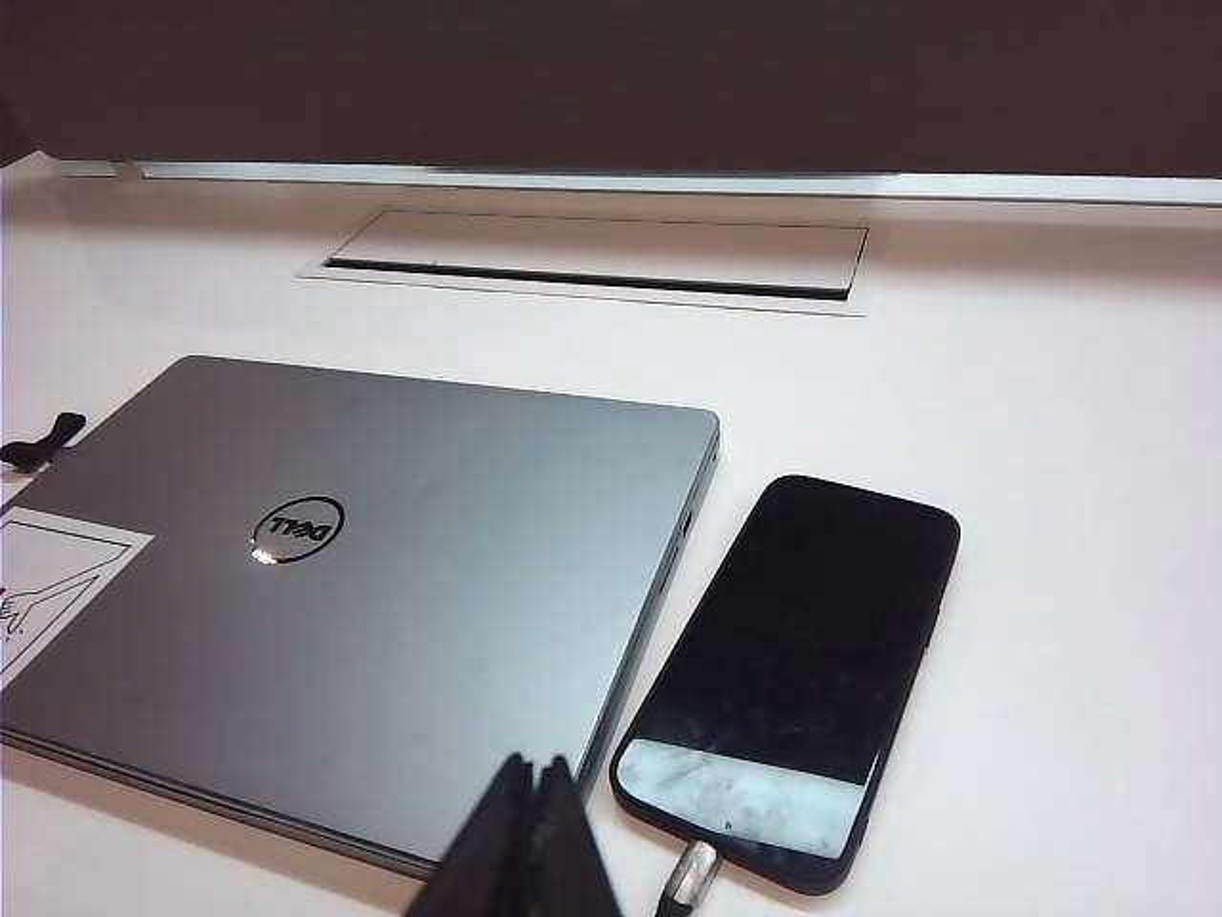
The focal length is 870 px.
If the silver Dell laptop were pushed toward the right edge of the photo, would it get horizontally farther from the phone?
=> no
If a person looks straight into the lens, is the silver Dell laptop on their left side relative to the phone?
=> no
Scanning the photo from top to bottom, which of the silver Dell laptop or the phone would you reach first?
=> the silver Dell laptop
